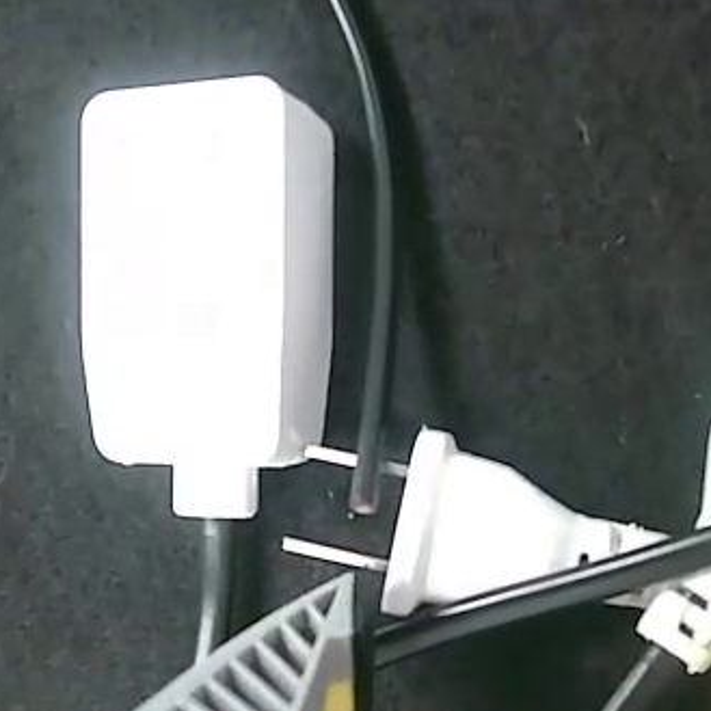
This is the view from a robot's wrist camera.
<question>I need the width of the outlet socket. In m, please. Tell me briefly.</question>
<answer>0.033 metres</answer>
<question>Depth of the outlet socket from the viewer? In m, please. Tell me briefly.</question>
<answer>I'd say 0.127 metres.</answer>
